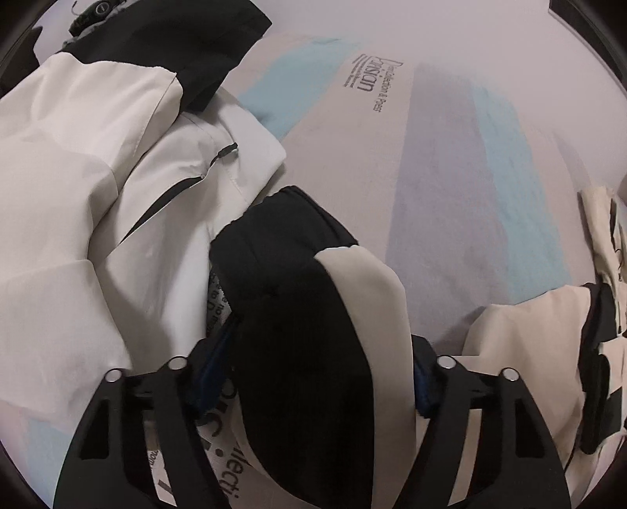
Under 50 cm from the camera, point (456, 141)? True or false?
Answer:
True
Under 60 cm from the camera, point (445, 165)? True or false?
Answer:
True
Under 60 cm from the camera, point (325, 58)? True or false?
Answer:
True
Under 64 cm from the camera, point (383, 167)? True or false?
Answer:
True
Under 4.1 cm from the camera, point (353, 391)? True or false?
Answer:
False
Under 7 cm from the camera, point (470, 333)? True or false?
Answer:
False
